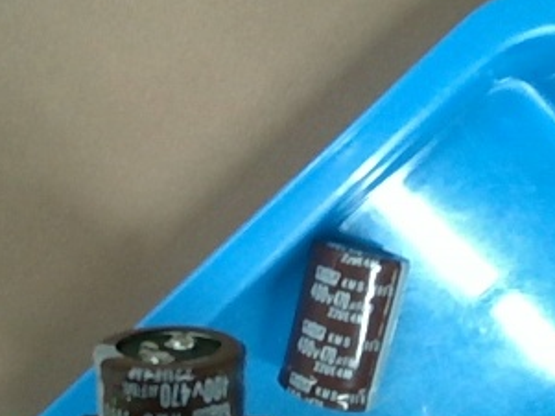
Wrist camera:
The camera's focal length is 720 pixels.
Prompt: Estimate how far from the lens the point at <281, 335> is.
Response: About 0.232 meters.

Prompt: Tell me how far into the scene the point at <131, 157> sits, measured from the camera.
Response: About 0.222 meters.

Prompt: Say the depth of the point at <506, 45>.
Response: About 0.198 meters.

